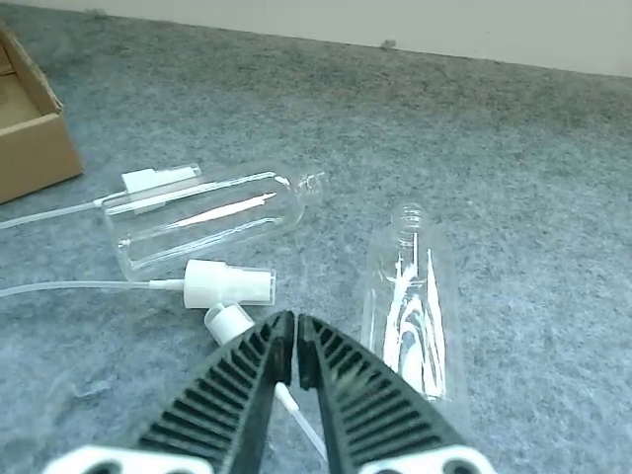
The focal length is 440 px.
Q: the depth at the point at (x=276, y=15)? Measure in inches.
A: The point at (x=276, y=15) sits about 15.5in away.
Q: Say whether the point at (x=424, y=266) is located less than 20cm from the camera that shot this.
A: Nope.
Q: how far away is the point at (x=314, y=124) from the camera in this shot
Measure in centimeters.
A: Estimated at 31.6cm.
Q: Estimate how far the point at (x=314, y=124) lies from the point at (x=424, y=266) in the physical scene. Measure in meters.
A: Just about 0.138m.
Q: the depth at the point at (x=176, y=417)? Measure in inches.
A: Estimated at 3.3in.
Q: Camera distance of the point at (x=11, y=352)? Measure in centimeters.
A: Around 19.2cm.
